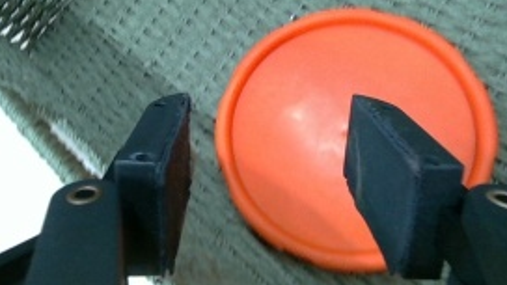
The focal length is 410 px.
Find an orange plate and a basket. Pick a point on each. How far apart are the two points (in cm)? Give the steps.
Orange plate: pixel (345, 53), depth ≈ 24.1 cm
Basket: pixel (99, 13), depth ≈ 34.8 cm
Difference across the image ≈ 18.6 cm
Depth difference = 34.8 - 24.1 = 10.7 cm
Distance = √(difference across the image² + depth difference²) = √(18.6² + 10.7²) = 21.5 cm
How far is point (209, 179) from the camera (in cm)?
26.3
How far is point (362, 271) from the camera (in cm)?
20.3
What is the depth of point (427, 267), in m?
0.075
